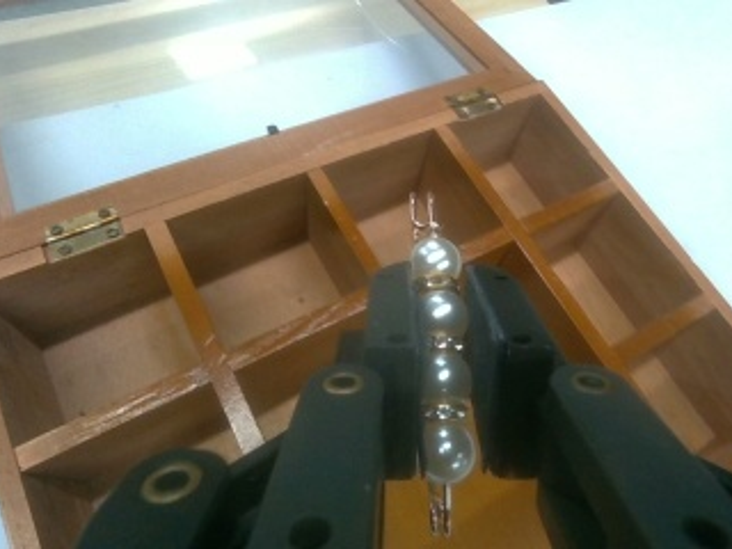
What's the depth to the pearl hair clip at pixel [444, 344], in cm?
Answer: 9.0 cm
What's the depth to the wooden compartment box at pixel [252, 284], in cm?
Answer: 23.1 cm
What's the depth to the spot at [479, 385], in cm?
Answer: 8.2 cm
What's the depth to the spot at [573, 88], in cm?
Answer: 31.8 cm
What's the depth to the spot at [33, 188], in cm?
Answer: 23.1 cm
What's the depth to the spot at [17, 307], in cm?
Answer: 18.3 cm
